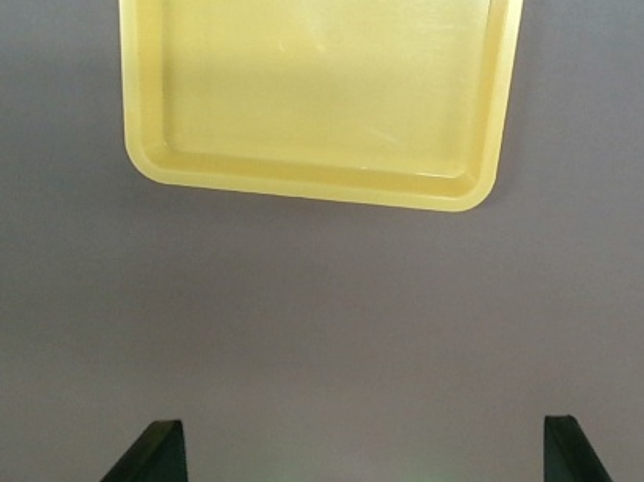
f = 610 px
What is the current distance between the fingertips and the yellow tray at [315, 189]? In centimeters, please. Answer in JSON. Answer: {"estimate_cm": 40.5}
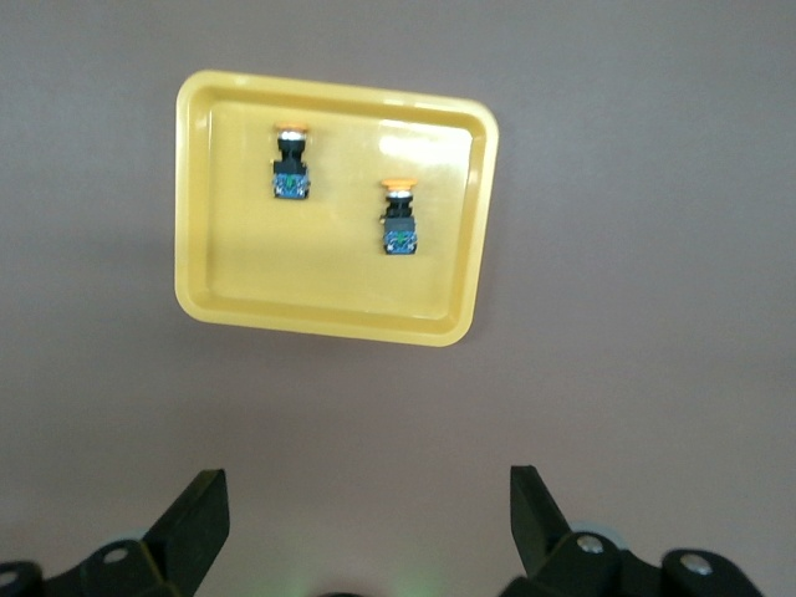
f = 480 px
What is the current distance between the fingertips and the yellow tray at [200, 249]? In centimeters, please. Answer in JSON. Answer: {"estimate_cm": 44.8}
